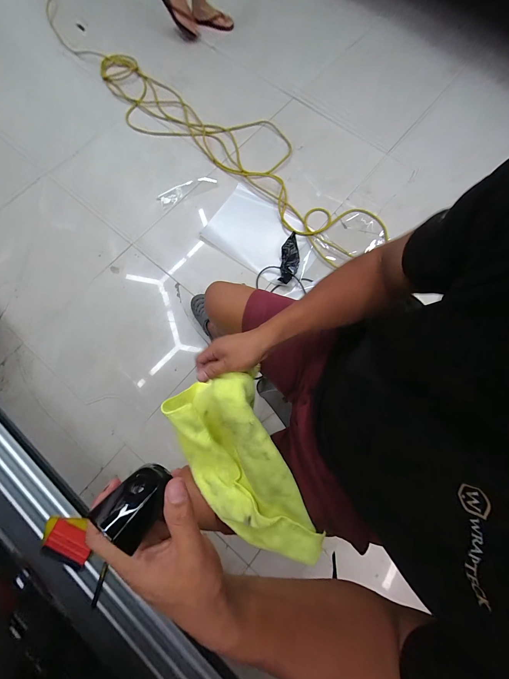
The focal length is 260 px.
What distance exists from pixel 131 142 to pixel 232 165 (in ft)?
1.85

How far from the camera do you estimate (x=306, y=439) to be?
464 millimetres

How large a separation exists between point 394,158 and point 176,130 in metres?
1.08

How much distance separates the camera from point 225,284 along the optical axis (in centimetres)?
60.8

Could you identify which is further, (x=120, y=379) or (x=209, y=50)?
(x=209, y=50)

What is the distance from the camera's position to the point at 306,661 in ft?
0.75

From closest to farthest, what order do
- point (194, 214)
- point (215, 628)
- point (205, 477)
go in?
point (215, 628), point (205, 477), point (194, 214)

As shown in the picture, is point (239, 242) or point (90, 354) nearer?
point (90, 354)

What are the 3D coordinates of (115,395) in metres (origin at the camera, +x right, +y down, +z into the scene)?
(-0.520, 0.212, 0.979)

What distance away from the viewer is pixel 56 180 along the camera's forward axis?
1.25 metres

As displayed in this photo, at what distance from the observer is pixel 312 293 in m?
0.42

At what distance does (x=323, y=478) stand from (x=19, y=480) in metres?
0.69

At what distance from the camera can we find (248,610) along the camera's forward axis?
227 millimetres

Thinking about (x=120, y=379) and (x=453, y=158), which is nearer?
(x=120, y=379)

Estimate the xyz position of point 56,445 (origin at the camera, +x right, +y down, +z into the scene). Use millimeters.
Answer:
(-690, 369, 906)

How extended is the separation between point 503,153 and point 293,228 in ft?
3.58

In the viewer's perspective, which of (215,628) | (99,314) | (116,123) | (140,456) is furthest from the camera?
(116,123)

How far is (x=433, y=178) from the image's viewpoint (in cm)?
123.4

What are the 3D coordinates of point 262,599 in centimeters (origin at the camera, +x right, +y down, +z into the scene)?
(0.8, 24.0, 24.1)

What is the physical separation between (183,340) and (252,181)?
0.80 metres

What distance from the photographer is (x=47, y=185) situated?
1199 mm

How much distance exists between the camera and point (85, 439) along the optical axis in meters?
0.93

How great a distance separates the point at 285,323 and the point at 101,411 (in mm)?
877
